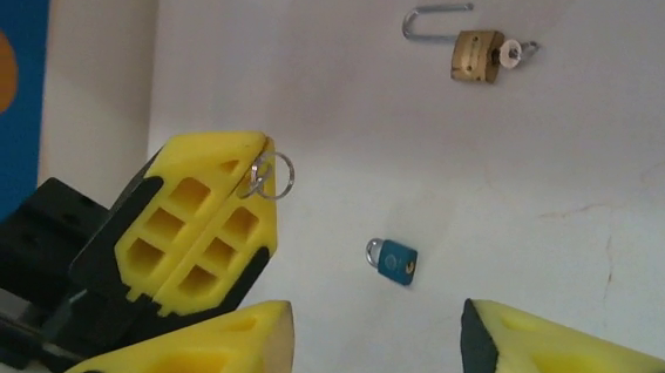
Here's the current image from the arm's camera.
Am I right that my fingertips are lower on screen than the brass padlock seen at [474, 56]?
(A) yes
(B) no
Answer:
(A)
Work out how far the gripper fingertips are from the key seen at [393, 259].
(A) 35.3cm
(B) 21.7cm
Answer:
(B)
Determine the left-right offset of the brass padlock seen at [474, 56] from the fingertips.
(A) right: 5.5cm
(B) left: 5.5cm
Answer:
(A)
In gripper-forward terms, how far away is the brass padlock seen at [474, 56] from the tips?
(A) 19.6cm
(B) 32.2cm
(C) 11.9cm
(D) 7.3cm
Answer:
(A)
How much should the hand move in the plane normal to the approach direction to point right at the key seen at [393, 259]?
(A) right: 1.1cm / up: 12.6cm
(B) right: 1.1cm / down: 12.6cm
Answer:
(B)
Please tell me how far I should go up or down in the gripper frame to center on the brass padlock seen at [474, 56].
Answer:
up: 0.5cm
